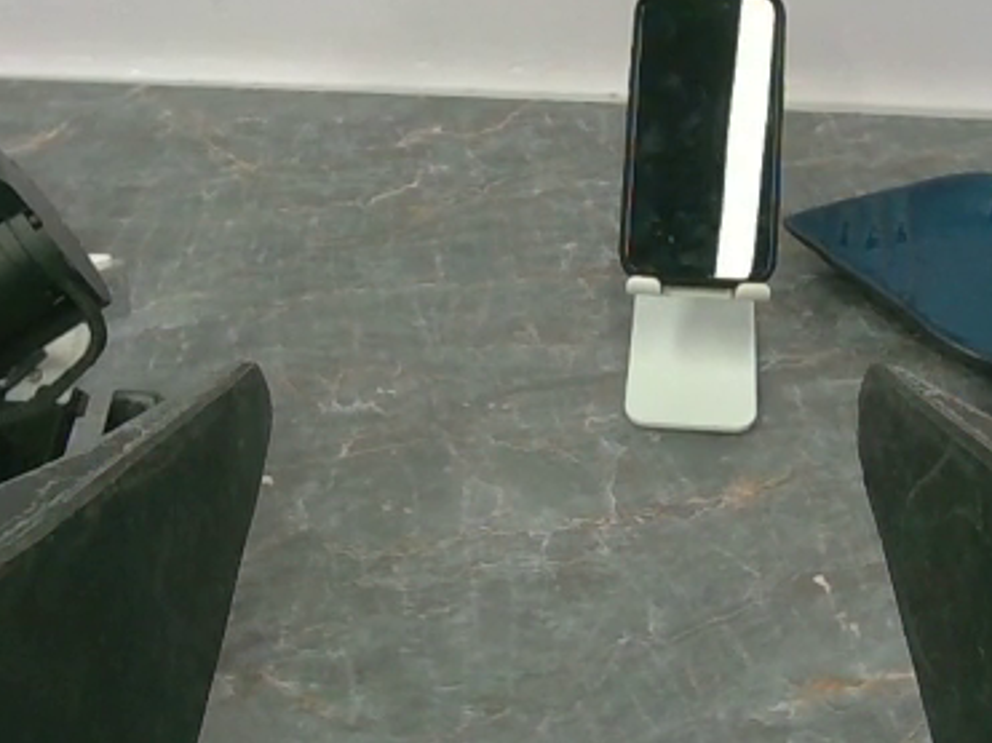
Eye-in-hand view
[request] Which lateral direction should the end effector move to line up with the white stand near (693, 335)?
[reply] right
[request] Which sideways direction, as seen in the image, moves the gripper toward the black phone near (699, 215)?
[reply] right
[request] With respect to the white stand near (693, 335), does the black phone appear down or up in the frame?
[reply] up
